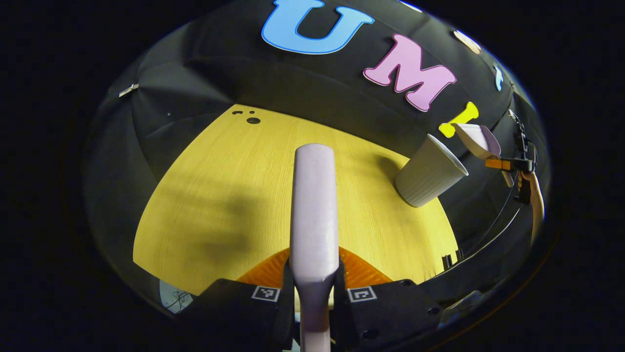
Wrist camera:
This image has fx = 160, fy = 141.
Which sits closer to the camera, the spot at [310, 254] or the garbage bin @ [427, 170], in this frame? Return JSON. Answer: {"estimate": "spot at [310, 254]"}
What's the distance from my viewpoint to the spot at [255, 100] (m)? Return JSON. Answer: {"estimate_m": 0.495}
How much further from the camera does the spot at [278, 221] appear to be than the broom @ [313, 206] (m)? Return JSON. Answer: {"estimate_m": 0.141}
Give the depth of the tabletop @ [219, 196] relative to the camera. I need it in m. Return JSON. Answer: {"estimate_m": 0.244}
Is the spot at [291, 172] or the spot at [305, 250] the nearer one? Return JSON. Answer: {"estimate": "spot at [305, 250]"}
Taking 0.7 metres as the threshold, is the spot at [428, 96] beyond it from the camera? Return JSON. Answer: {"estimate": false}
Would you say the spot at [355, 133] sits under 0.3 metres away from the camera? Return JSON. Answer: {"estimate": false}
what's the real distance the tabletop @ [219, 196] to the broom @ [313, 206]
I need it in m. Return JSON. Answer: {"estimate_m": 0.212}
